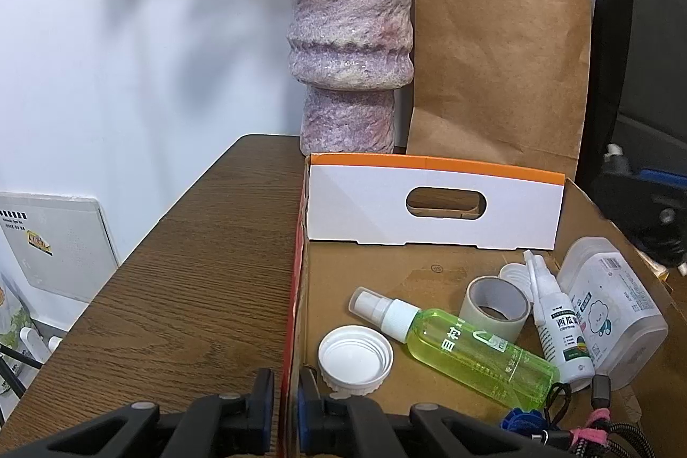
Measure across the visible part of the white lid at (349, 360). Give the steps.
True size ≈ 4.2 cm
Edges: (318, 360), (393, 360)
Size in the image = 393 − 318 = 75 px
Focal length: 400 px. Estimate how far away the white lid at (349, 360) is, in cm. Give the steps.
Depth = focal length × true size ÷ size in the image = 400 × 4.2 ÷ 75 = 22.4 cm
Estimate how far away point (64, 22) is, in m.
0.489
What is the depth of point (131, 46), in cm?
50.2
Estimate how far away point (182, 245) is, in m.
0.332
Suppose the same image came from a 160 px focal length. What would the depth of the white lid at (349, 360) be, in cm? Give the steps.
Depth = focal length × true size ÷ size in the image = 160 × 4.2 ÷ 75 = 9.0 cm
